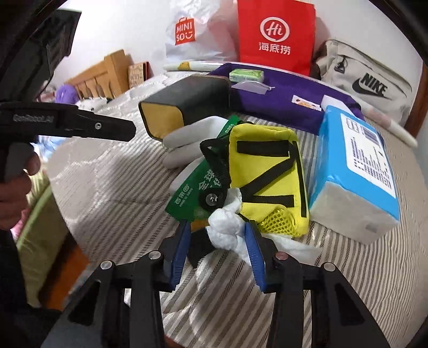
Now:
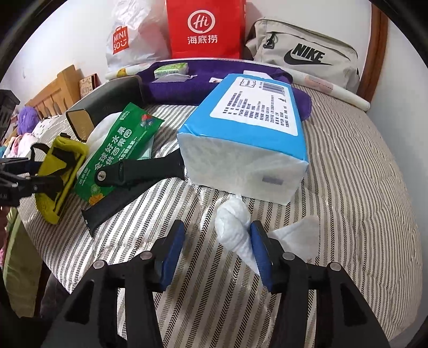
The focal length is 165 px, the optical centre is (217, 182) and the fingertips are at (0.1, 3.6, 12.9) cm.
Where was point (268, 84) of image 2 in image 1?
[366, 130]
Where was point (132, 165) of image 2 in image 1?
[247, 193]
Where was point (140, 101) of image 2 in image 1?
[227, 107]
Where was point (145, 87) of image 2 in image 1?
[234, 93]
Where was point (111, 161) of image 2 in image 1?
[219, 181]
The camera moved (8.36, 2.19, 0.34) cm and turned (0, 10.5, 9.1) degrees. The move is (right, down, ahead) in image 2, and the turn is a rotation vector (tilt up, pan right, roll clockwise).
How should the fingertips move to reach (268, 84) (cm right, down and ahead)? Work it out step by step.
Same point in image 1: (366, 130)
Lens distortion: too large to triangulate
Estimated depth: about 15.9 cm
Right of the camera: about 5.9 cm
Down from the camera: about -11.1 cm
From the fingertips = (right, down, depth) - fingertips = (5.9, -11.1, 15.9) - (0.1, 3.6, 12.9) = (5.8, -14.7, 3.0) cm
Would the fingertips close on that exact spot? no
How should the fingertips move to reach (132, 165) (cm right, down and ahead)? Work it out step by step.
Same point in image 1: (247, 193)
Lens distortion: too large to triangulate
Estimated depth: about 14.2 cm
Right of the camera: about -8.0 cm
Down from the camera: about -1.5 cm
From the fingertips = (right, down, depth) - fingertips = (-8.0, -1.5, 14.2) - (0.1, 3.6, 12.9) = (-8.1, -5.1, 1.3) cm
Would the fingertips close on that exact spot? no
